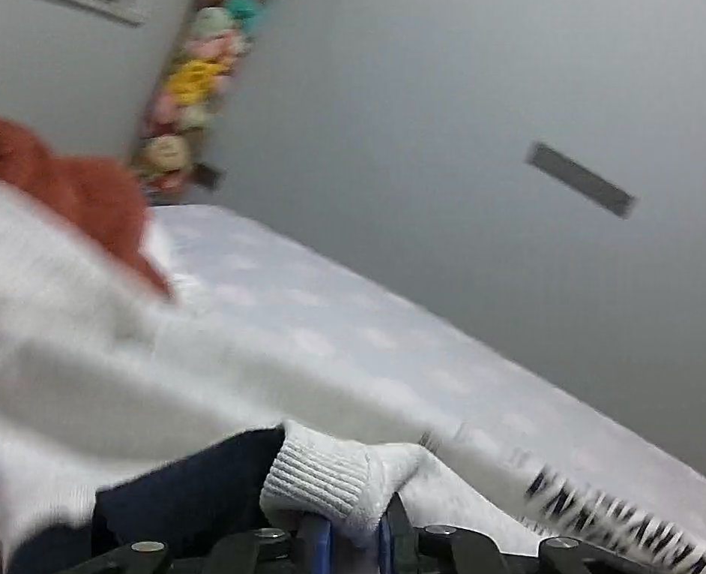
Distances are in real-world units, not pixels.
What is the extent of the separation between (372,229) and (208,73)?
0.878 metres

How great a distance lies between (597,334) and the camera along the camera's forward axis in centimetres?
178.9

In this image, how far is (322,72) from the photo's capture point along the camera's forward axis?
6.488 ft

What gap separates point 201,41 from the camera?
1.947m

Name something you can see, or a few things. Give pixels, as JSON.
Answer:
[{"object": "dark navy garment", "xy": [189, 488]}, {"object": "rust-red garment", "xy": [70, 195]}, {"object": "white sweatshirt", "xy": [115, 353]}]

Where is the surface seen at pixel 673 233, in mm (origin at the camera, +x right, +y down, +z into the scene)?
(1094, -217, 1678)

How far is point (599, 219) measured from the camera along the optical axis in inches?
69.16

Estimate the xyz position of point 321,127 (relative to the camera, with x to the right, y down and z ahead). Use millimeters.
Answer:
(-116, -594, 2007)

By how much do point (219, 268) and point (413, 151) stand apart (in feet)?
3.842

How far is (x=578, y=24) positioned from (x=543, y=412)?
1.438m

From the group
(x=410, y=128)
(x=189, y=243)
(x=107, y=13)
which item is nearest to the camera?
(x=189, y=243)

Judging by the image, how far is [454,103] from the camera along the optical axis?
73.39 inches

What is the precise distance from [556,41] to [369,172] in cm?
83.2

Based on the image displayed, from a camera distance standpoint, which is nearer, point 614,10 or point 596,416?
point 596,416

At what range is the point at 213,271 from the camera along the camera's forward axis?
90.2cm

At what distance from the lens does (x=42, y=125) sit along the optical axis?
1566 mm

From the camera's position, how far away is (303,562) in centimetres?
9.1

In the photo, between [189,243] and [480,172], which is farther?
[480,172]
